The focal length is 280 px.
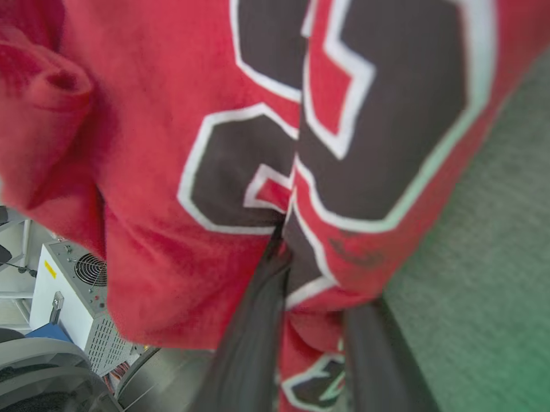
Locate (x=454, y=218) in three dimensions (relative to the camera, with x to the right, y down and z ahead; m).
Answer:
(0.043, 0.003, 0.063)

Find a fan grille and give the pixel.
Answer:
[93, 270]

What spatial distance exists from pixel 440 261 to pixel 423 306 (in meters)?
0.01

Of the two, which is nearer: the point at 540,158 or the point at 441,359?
the point at 540,158

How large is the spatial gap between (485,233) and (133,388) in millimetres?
401

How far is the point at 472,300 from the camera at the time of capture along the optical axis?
6.4 cm

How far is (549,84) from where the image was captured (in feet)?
0.15

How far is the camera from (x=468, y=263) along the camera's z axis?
0.208ft

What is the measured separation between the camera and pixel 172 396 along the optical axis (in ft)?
1.00

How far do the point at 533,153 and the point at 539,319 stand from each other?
1.49 inches

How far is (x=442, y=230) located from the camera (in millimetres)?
66

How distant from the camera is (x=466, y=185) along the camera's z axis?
0.197 feet

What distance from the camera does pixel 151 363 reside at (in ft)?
1.10

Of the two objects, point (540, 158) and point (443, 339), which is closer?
point (540, 158)

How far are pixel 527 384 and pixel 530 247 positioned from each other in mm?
35

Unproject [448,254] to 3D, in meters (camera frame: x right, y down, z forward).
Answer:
(0.044, 0.012, 0.066)

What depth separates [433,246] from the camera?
0.223 ft

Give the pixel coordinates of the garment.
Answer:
[171,114]
